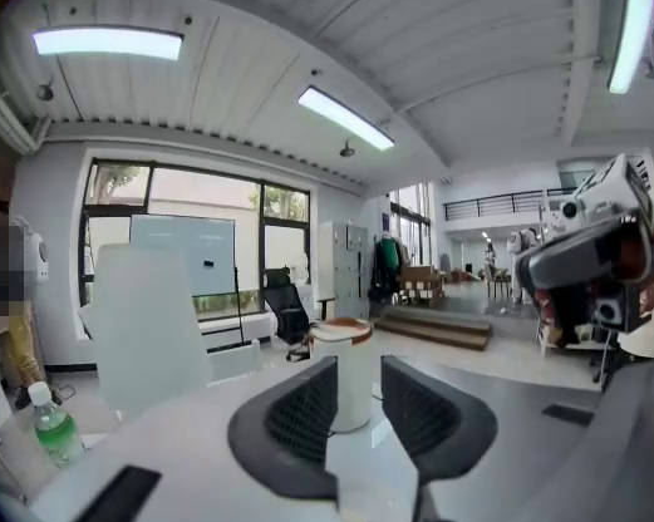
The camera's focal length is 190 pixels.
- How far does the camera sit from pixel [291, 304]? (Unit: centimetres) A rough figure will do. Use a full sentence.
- The depth of pixel [291, 304] is 223 cm.
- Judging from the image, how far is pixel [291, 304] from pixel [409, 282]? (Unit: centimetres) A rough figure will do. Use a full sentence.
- As the crow flies, pixel [291, 304] to pixel [409, 282] is 247 cm.
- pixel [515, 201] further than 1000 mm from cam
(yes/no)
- yes
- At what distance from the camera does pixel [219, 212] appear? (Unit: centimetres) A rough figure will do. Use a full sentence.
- The estimated depth of pixel [219, 212] from the camera is 270 cm.
